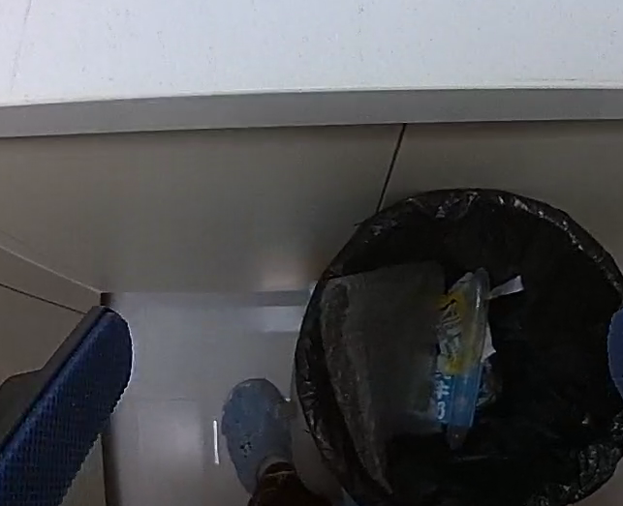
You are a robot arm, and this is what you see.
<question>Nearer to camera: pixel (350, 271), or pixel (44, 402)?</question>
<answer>pixel (44, 402)</answer>
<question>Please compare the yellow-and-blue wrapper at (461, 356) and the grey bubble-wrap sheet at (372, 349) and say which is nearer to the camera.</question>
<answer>grey bubble-wrap sheet</answer>
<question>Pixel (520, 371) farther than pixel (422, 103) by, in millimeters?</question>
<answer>324</answer>
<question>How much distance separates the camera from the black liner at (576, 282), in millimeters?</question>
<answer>482</answer>
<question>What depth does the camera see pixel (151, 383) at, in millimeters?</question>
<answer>1055</answer>
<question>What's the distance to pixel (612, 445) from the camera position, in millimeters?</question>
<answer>418</answer>
